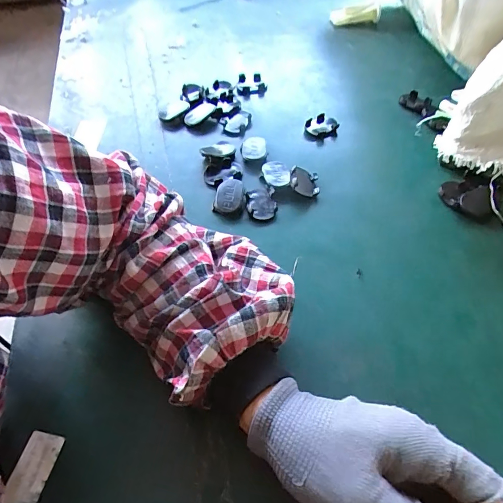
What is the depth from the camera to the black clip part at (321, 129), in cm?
46.5
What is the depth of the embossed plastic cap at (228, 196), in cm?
39.1
